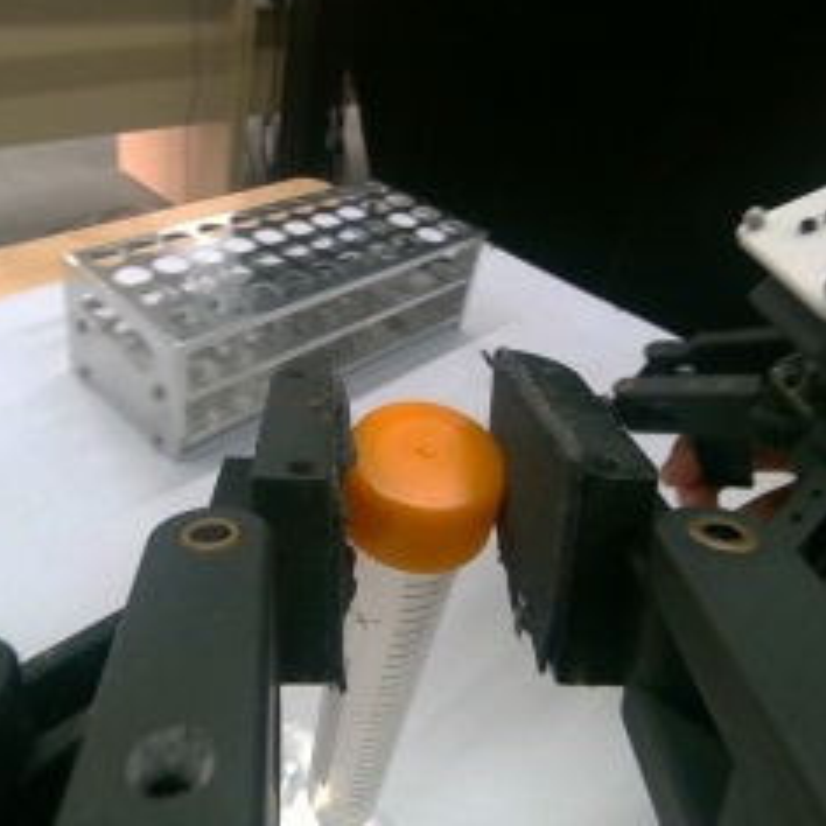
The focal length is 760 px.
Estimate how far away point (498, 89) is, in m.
1.309
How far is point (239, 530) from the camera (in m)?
0.072
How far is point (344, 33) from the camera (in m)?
1.524
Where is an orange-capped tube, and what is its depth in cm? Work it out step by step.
Pixel: (425, 484)
Edges: (423, 404), (423, 572)
Size in pixels = 572 - 404 = 168 px
Real size: about 2.2 cm
Distance from the camera = focal length * real size / size in pixels = 760 * 2.2 / 168 = 10.0 cm
